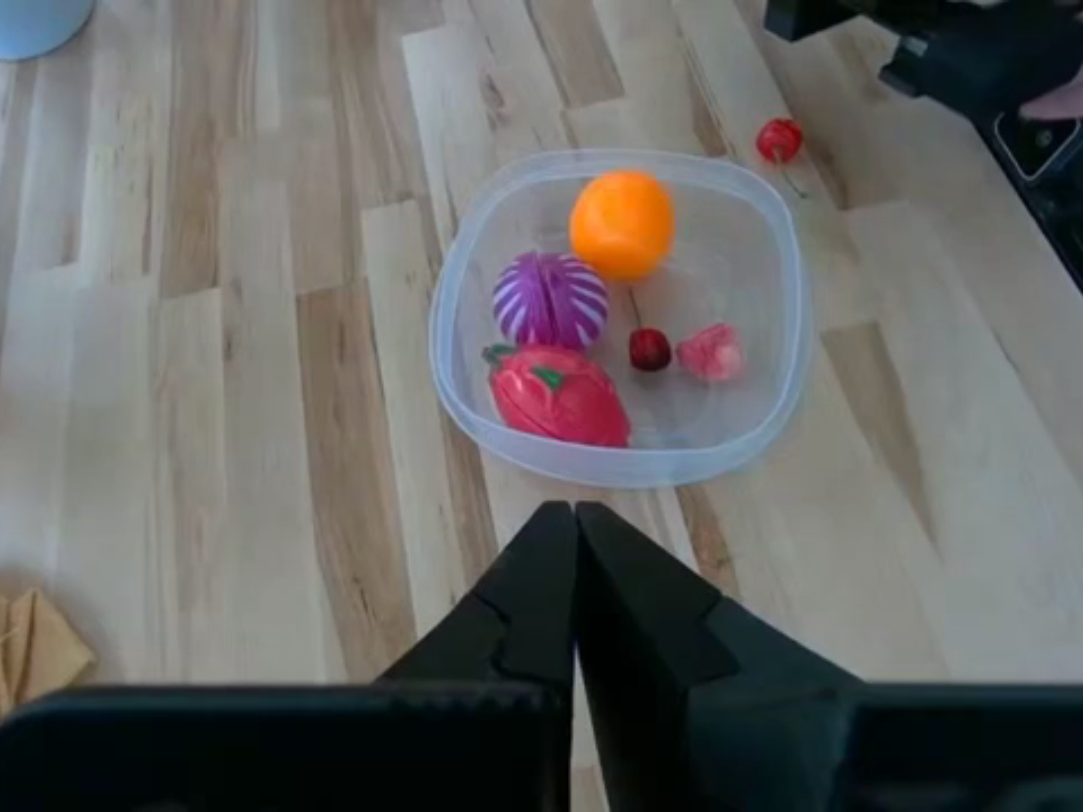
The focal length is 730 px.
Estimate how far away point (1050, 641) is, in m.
0.304
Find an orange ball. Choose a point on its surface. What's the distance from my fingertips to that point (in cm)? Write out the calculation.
Where the fingertips would meet: at (585, 539), depth: about 11.0 cm
Orange ball: at (623, 219), depth: about 36.1 cm
Forward = object depth - fingertip depth = 36.1 - 11.0 = 25.1 cm
Right of the fingertips: about 4.2 cm
Down from the fingertips: about -11.4 cm
Straight-line distance = sqrt(forward^2 + right^2 + down^2) = sqrt(25.1^2 + 4.2^2 + (-11.4)^2) = 27.9 cm
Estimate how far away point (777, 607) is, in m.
0.321
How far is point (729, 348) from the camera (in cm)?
35.8
